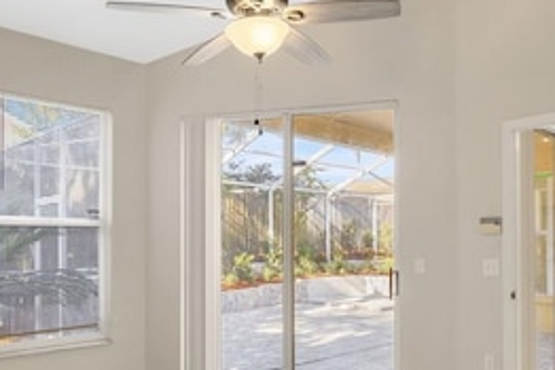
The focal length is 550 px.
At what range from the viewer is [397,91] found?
4.21 meters

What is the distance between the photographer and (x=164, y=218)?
492 cm

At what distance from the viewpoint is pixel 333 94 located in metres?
4.41

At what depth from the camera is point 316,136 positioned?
463 cm

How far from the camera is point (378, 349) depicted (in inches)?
201

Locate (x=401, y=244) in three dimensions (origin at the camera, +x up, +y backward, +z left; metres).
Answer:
(-0.47, -4.09, -0.96)

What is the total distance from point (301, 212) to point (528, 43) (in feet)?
6.86

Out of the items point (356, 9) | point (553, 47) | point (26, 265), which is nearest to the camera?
point (356, 9)

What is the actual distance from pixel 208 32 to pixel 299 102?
0.96 m

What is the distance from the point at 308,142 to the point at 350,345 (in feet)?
6.81

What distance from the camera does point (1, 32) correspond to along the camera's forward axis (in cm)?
448

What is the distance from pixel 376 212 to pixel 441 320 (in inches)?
41.1

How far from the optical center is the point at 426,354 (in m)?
3.90

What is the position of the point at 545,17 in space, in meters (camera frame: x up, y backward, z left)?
(1.07, -3.60, -1.76)

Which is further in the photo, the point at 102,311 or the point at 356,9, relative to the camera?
the point at 102,311

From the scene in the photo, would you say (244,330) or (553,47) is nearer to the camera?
(553,47)

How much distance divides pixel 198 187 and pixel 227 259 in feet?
2.22

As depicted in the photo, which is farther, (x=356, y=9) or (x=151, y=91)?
(x=151, y=91)

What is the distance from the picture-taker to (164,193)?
4.94 meters

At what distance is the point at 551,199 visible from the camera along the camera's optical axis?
5.41m

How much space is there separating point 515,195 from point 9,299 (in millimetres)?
3854

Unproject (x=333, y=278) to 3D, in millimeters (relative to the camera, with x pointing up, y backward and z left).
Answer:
(-805, -4522, -490)

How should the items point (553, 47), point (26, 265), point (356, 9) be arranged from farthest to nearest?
point (26, 265)
point (553, 47)
point (356, 9)
